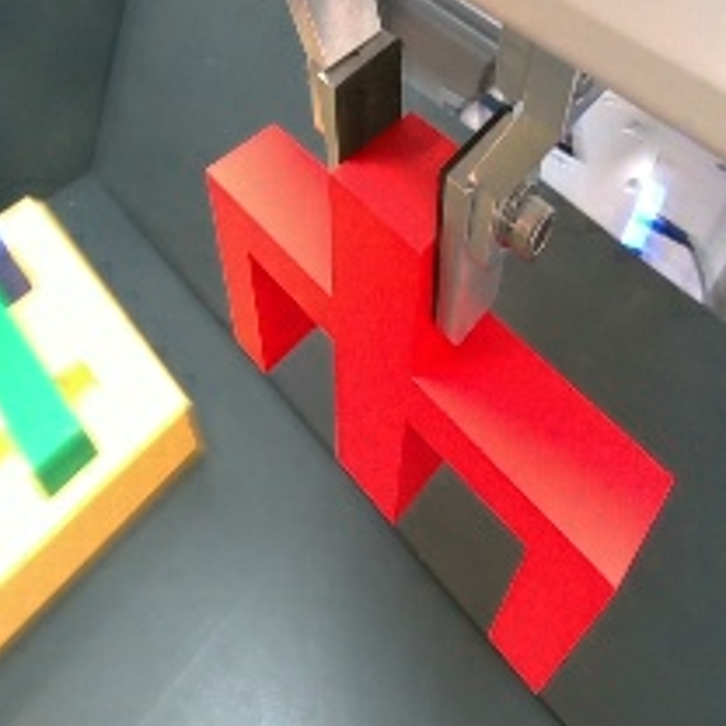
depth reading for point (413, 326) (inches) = 5.5
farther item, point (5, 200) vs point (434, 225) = point (5, 200)
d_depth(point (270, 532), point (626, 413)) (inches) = 3.6
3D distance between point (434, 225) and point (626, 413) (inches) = 9.1
